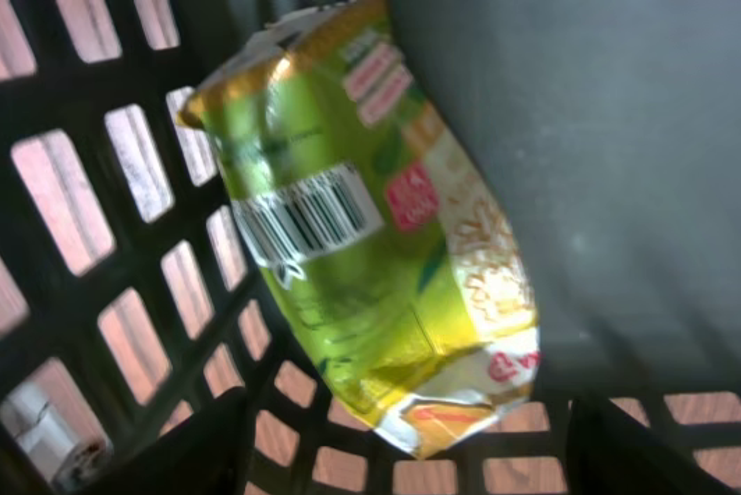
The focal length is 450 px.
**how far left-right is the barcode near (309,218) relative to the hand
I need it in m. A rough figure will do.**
Roughly 0.02 m to the left for the barcode near (309,218).

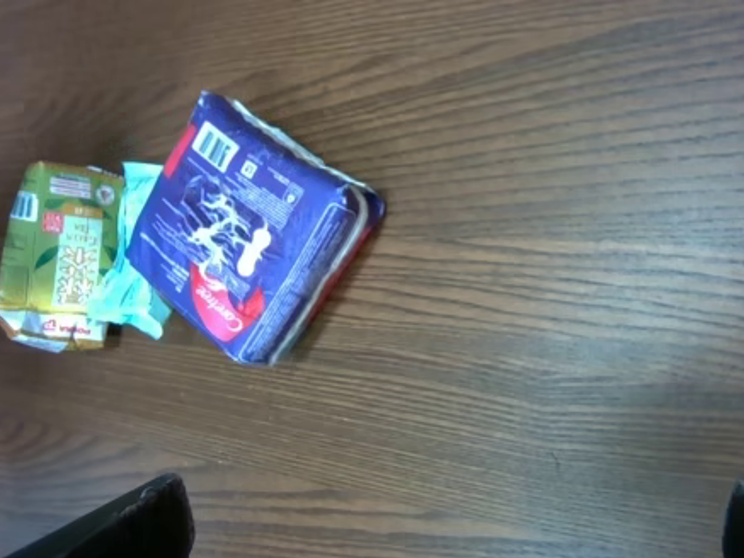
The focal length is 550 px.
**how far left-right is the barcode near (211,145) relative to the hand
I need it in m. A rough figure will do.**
Roughly 0.15 m to the left for the barcode near (211,145).

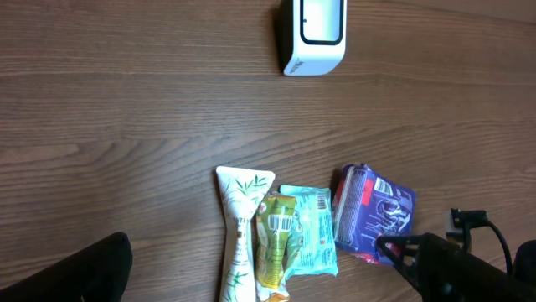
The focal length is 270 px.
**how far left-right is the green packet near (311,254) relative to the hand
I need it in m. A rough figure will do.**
Roughly 0.06 m to the right for the green packet near (311,254).

